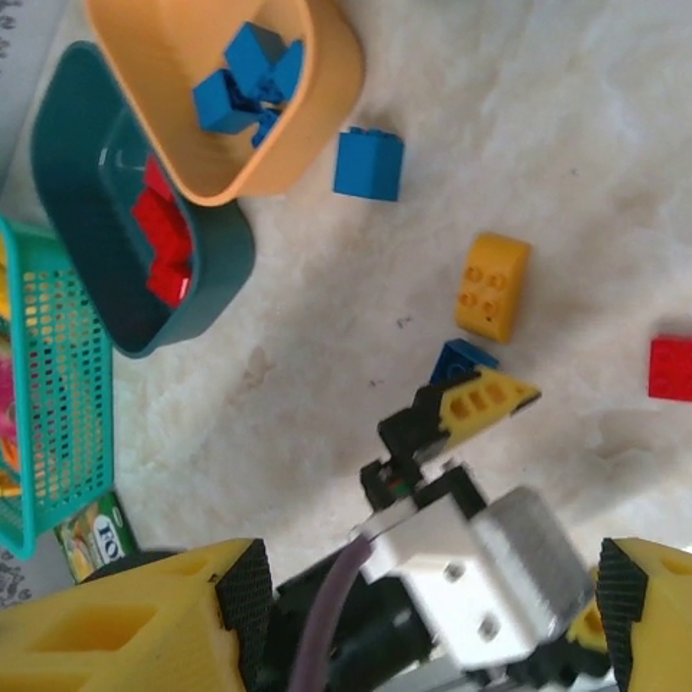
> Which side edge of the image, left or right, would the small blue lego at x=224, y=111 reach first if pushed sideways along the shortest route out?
Left.
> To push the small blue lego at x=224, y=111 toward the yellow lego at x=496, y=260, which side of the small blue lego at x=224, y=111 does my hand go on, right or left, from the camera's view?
Left.
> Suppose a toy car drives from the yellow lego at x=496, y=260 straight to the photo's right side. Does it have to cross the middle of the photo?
No.
